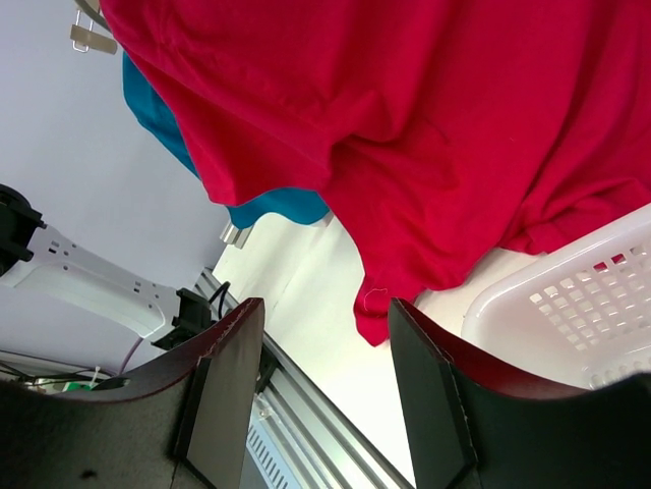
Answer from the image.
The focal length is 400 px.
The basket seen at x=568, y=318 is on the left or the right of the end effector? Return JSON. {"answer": "right"}
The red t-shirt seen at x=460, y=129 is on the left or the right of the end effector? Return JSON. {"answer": "right"}
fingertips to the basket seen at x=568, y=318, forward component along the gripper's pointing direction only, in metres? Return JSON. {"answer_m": 0.06}
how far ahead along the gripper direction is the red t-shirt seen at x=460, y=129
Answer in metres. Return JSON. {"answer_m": 0.23}
